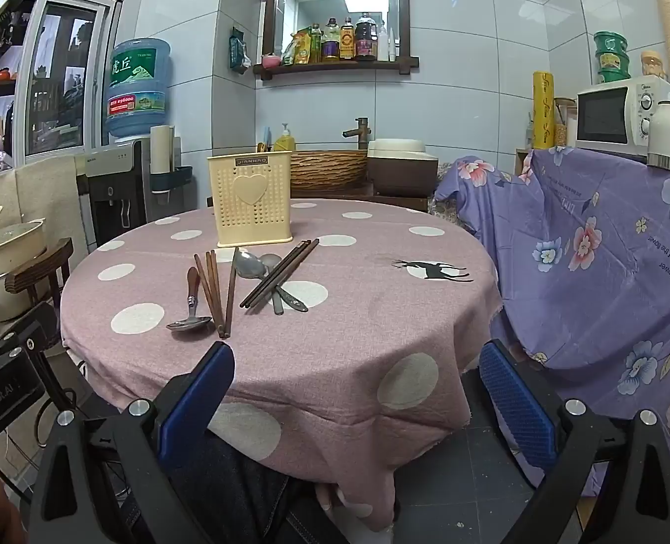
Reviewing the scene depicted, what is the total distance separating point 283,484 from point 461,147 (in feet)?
4.745

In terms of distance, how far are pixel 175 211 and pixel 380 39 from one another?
3.795 feet

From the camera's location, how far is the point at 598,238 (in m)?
0.571

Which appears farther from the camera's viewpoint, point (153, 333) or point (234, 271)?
point (234, 271)

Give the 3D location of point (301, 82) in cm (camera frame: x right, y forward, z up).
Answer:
(-17.4, 126.9, 91.0)

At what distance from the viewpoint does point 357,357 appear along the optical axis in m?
0.244

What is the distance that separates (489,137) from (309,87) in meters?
0.897

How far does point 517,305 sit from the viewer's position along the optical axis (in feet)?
2.688

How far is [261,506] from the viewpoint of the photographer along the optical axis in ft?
0.714

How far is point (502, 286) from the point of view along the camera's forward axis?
836 mm

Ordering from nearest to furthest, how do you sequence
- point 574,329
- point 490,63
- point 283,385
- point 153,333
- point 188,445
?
point 188,445
point 283,385
point 153,333
point 574,329
point 490,63

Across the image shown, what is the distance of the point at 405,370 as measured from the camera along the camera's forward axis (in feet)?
0.855

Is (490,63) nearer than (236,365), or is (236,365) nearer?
(236,365)

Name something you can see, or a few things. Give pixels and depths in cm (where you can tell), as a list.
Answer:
- microwave (613, 117)
- purple floral cloth (629, 252)
- wooden-handled spoon (190, 306): 31.5 cm
- cream perforated utensil holder (250, 201): 49.2 cm
- pink tablecloth (355, 321): 29.5 cm

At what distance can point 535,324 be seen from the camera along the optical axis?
0.753 meters

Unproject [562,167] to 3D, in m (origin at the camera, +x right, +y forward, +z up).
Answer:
(0.795, 0.806, 0.360)

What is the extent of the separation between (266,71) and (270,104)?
7.12 inches

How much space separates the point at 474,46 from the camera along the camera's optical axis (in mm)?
1041
